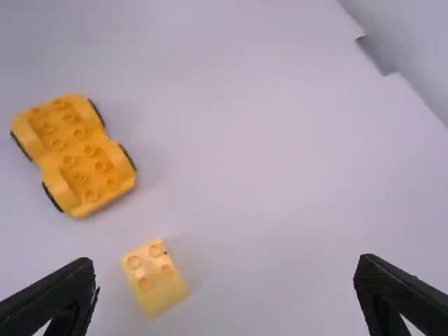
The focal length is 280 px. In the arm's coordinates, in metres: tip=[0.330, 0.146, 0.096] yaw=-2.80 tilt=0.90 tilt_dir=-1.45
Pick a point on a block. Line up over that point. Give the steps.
Block: at (156, 281)
Going straight down, the gripper lands at: (186, 283)
Gap right in the picture ≈ -0.022 m
Gap up in the picture ≈ 0.001 m
Picture right, in the arm's axes = (cos(yaw), sin(yaw)) = (cos(-2.80), sin(-2.80)) = (-0.942, -0.335)
Picture up, in the arm's axes = (-sin(yaw), cos(yaw)) = (0.335, -0.942)
Move = gap right · picture right + gap up · picture up = -0.022 · (-0.942, -0.335) + 0.001 · (0.335, -0.942) = (0.021, 0.006) m
New position = tip + move = (0.330, 0.146) + (0.021, 0.006) = (0.351, 0.152) m
Length of the move = √(0.021² + 0.006²) = 0.022 m
Already lined up (within 0.02 m)? 0.022 ≥ 0.02, so no
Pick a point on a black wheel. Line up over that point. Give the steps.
Black wheel: at (47, 192)
Going straight down, the gripper lands at: (186, 283)
Gap right in the picture ≈ -0.103 m
Gap up in the picture ≈ 0.060 m
Picture right, in the arm's axes = (cos(yaw), sin(yaw)) = (cos(-2.80), sin(-2.80)) = (-0.942, -0.335)
Picture up, in the arm's axes = (-sin(yaw), cos(yaw)) = (0.335, -0.942)
Move = gap right · picture right + gap up · picture up = -0.103 · (-0.942, -0.335) + 0.060 · (0.335, -0.942) = (0.117, -0.022) m
New position = tip + move = (0.330, 0.146) + (0.117, -0.022) = (0.447, 0.124) m
Length of the move = √(0.117² + (-0.022)²) = 0.119 m
Already lined up (within 0.02 m)? 0.119 ≥ 0.02, so no
